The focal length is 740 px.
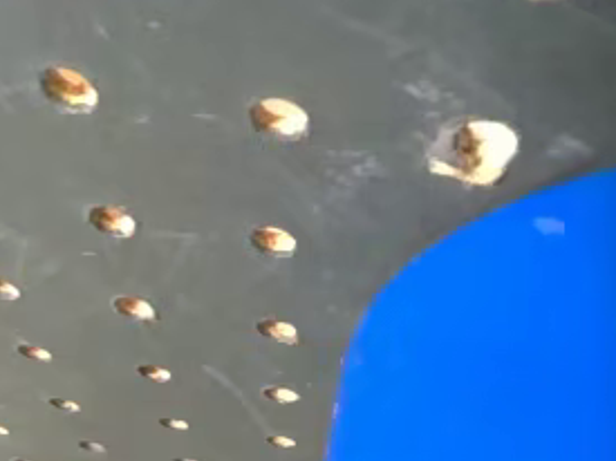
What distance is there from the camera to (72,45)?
0.199ft

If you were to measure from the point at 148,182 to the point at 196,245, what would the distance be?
0.033 feet

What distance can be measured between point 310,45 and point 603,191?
0.03 meters

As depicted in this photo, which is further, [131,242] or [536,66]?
[131,242]

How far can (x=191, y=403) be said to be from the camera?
0.11m

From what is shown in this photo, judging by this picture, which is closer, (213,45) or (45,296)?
(213,45)

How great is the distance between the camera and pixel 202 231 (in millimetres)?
78

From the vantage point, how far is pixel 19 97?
0.07 metres

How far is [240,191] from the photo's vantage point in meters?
0.07

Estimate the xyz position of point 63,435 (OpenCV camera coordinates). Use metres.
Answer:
(-0.045, 0.038, 0.136)

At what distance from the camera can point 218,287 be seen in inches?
3.37

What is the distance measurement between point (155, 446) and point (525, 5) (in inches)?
4.22

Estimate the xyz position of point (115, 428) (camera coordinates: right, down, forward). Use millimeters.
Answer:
(-34, 35, 128)

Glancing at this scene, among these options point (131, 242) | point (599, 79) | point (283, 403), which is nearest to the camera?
point (599, 79)

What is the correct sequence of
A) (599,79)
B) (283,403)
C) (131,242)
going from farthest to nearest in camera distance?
(283,403), (131,242), (599,79)

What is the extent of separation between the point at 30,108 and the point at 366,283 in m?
0.04

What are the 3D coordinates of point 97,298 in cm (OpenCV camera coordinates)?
(-2.6, 0.9, 9.3)

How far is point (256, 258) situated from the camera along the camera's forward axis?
0.08 meters

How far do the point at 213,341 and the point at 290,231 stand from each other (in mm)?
28

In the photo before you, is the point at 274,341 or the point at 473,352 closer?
the point at 473,352

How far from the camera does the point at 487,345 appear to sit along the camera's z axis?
0.06 metres

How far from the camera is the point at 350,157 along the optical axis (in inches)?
2.56
